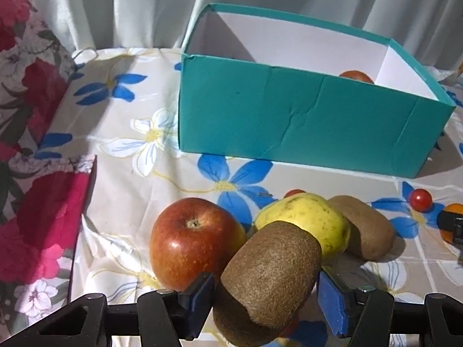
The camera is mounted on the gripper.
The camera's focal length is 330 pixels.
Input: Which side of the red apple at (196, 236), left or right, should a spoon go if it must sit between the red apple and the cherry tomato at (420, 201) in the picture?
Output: Right
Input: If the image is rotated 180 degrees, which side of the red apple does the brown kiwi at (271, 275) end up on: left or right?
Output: Left
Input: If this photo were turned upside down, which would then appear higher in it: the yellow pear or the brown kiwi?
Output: The brown kiwi
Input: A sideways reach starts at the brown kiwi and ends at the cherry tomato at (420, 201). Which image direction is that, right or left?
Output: Right
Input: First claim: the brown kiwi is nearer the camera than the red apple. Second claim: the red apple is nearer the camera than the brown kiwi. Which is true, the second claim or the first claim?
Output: The first claim
